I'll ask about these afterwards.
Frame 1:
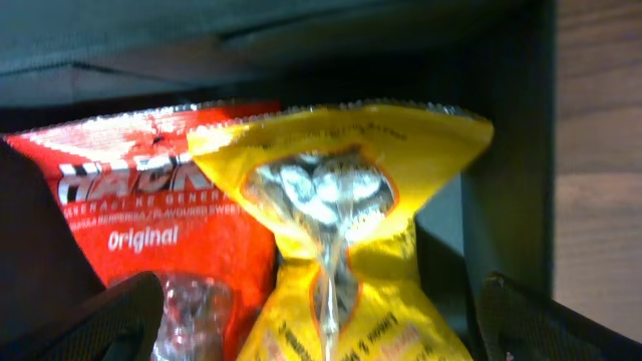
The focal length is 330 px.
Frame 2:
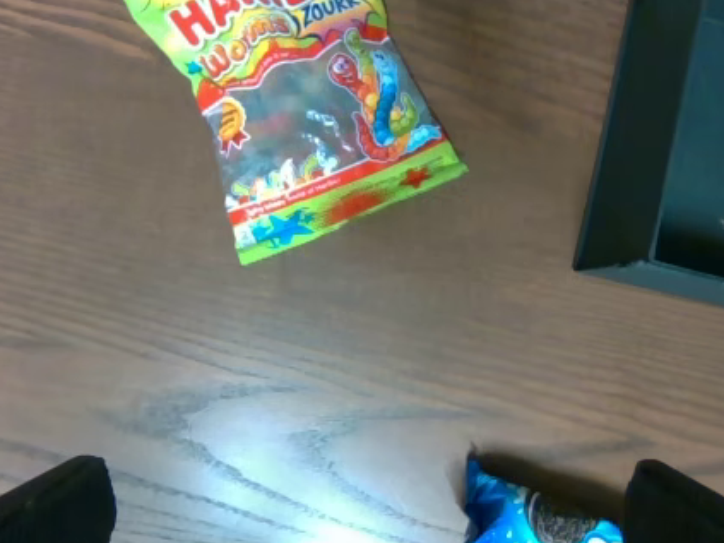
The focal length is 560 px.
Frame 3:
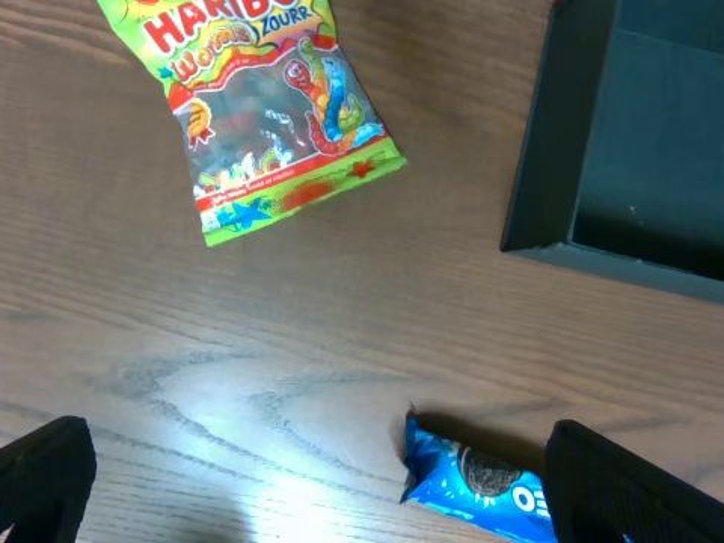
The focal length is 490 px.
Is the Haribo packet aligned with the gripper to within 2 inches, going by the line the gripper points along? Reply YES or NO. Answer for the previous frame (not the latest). YES
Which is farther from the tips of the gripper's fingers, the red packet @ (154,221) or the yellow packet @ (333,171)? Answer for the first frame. the red packet
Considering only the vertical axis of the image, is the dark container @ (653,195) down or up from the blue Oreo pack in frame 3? up
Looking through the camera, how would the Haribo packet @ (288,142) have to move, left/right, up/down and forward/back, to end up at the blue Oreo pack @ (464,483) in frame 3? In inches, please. 4.3 inches to the right, 8.4 inches down and 0.4 inches back
